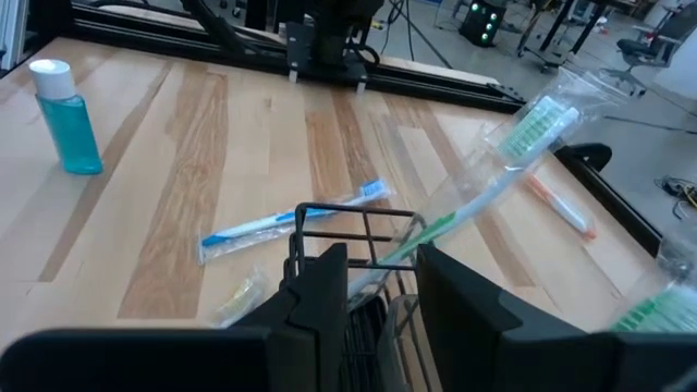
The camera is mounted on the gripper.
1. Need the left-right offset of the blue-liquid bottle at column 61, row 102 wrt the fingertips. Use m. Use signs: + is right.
-0.221
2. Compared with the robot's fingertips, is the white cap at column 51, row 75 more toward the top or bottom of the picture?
top
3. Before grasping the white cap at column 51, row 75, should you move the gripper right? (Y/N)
N
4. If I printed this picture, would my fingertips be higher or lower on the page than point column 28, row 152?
lower
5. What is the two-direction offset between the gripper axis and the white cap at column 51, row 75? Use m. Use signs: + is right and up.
-0.217, 0.050
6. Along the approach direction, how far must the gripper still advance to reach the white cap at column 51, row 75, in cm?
16.1
